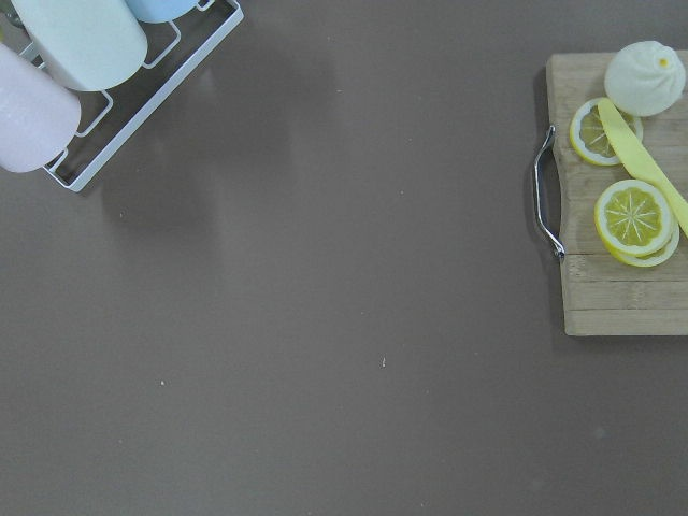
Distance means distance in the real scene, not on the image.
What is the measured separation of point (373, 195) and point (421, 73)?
0.118 meters

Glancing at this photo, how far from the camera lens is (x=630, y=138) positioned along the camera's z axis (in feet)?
1.313

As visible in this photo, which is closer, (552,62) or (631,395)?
(631,395)

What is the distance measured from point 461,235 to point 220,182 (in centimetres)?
21.3

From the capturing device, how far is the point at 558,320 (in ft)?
1.331

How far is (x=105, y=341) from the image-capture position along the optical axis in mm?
425

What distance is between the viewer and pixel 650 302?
388 millimetres

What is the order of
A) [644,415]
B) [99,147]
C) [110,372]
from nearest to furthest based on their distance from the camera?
[644,415] → [110,372] → [99,147]

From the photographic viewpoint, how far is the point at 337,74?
447mm

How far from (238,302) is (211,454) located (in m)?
0.124

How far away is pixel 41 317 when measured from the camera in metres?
0.431

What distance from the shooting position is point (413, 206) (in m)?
0.426

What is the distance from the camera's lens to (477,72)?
43.9cm

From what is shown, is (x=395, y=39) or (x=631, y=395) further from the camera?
(x=395, y=39)

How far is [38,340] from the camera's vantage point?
0.428 meters

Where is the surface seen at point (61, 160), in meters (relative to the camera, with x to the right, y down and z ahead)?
(-0.253, -0.090, 0.447)

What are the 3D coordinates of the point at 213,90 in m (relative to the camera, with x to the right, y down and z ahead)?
(-0.119, -0.154, 0.452)

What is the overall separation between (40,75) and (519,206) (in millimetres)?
373

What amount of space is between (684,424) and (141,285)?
455mm

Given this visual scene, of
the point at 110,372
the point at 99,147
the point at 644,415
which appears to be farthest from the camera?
the point at 99,147

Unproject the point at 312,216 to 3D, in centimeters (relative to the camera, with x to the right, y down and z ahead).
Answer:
(-2.8, -3.8, 43.0)

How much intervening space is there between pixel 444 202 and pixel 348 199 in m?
0.081

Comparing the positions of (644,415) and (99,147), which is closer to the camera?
(644,415)
